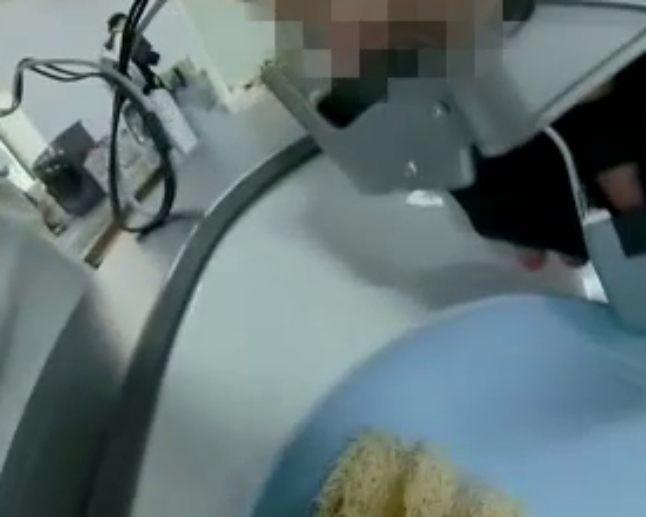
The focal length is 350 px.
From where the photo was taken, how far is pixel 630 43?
0.066 meters

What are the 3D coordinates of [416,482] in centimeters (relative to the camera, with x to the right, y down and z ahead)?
(2.6, 6.9, 9.2)

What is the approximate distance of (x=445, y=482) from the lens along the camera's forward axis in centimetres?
9.0

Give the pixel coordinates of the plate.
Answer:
(644, 475)

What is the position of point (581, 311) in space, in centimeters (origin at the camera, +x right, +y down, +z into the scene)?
(10.2, 1.7, 11.6)

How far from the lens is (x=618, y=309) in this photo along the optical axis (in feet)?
0.345

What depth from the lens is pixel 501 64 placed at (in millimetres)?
85

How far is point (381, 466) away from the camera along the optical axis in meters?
0.099

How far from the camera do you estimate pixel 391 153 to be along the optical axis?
0.123m

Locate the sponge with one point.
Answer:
(398, 499)

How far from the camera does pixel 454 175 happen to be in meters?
0.114

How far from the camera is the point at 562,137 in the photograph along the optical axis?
98 millimetres
